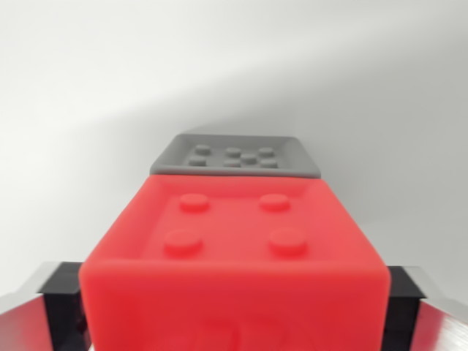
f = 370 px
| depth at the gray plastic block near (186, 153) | 14 centimetres |
